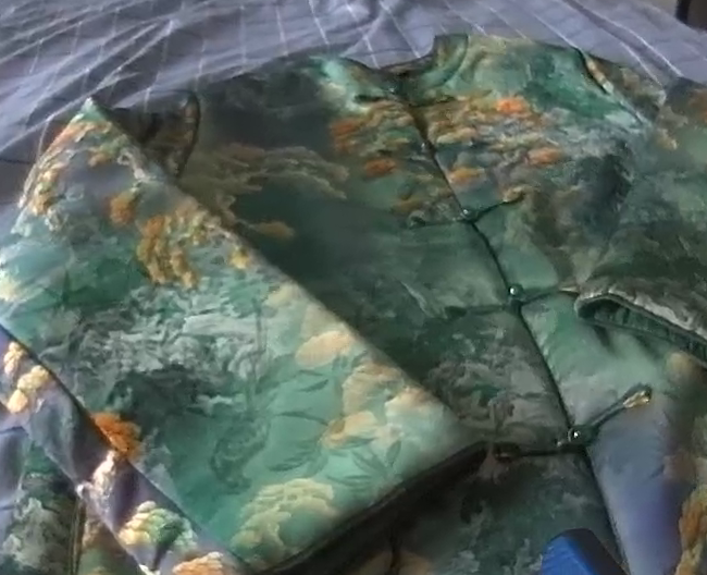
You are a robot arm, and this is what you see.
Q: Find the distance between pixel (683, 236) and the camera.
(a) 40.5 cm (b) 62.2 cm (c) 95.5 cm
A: (a)
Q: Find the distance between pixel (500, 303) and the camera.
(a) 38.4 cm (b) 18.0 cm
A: (a)
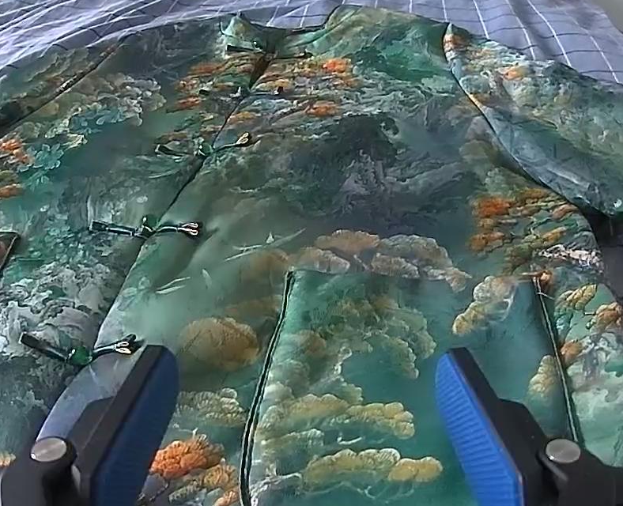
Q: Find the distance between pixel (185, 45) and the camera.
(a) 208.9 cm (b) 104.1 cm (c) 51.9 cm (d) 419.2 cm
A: (c)
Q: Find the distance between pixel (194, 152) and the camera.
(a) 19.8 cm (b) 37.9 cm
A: (b)
